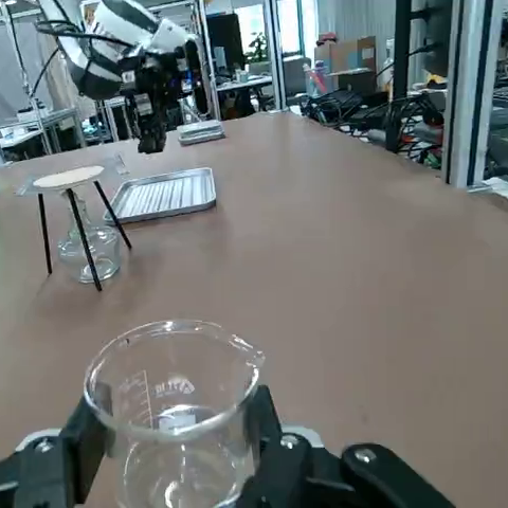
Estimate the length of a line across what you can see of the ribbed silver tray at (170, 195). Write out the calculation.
Real span ≈ 19.7 cm
Edge pixels: (111, 205), (214, 186)
Span in pixels = √((214 - 111)² + (205 - 186)²) = 105 px
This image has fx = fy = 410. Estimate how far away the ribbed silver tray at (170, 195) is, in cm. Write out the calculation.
Depth = focal length · real span / span in pixels = 410 · 19.7 / 105 = 76.9 cm
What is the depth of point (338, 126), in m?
1.182
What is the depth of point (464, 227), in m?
0.474
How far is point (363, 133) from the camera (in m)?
1.059
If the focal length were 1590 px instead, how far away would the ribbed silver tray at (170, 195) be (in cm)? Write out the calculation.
Depth = focal length · real span / span in pixels = 1590 · 19.7 / 105 = 298.3 cm
